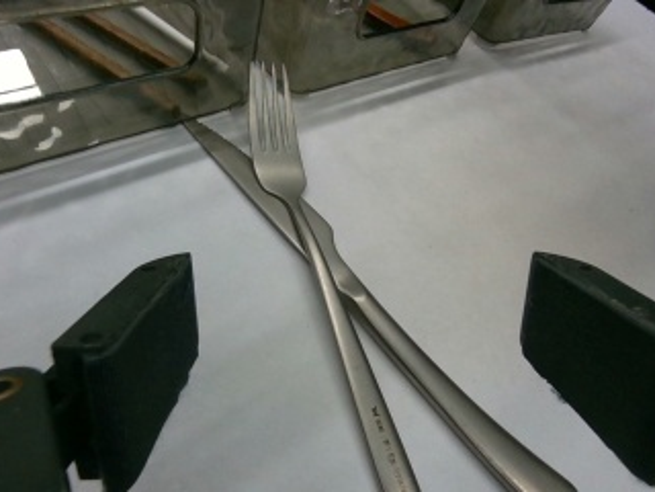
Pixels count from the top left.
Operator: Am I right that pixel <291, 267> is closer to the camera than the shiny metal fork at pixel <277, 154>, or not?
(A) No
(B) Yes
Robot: B
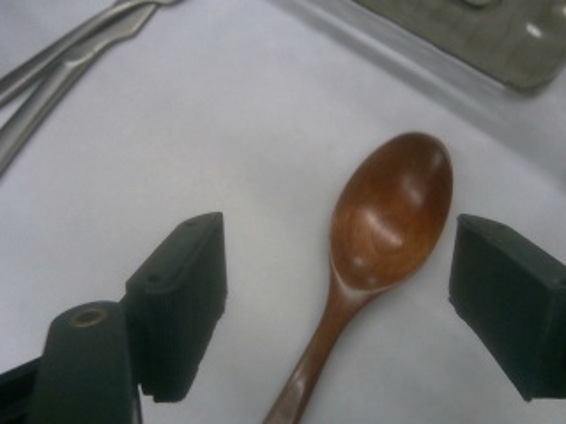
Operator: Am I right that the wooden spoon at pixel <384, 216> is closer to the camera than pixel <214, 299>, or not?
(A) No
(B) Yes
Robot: A
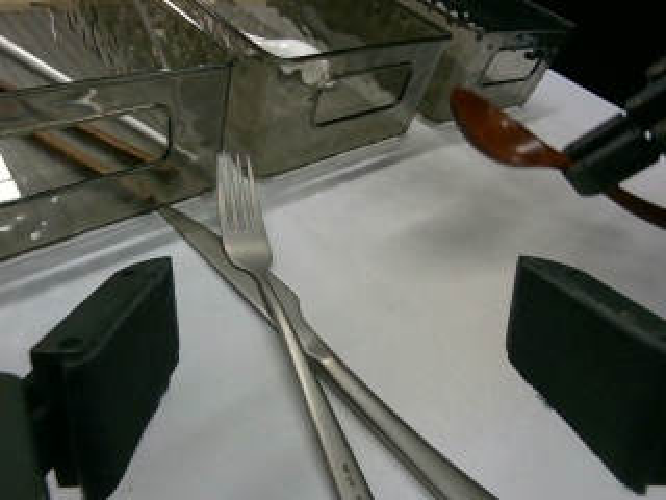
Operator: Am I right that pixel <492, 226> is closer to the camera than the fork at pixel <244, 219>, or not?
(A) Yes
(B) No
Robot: B
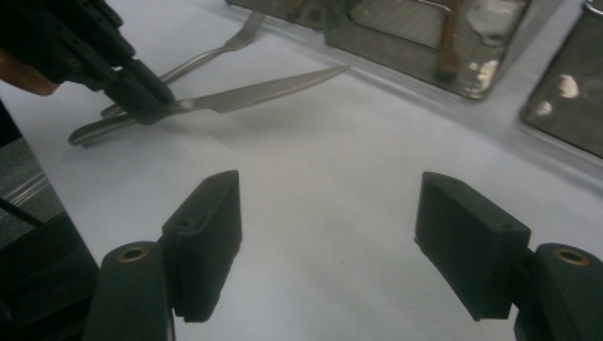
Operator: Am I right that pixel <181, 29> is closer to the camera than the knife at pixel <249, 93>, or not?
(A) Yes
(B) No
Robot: B
